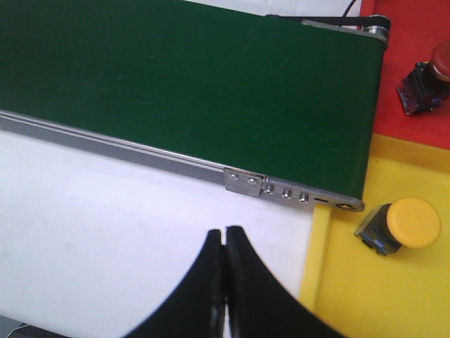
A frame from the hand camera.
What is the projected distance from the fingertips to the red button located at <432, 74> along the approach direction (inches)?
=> 8.8 in
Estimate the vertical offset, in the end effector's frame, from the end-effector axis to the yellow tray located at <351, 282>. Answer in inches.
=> 5.5 in down
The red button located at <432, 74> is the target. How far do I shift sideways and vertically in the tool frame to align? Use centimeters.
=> 18.3 cm to the right, then 3.4 cm up
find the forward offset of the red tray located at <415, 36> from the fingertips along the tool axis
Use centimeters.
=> 32.4 cm
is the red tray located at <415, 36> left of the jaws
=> nope
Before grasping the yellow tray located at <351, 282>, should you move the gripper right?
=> yep
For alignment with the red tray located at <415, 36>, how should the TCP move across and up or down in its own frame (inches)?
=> 8.4 in to the right, then 2.5 in up
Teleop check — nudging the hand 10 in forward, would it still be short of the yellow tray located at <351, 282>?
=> nope
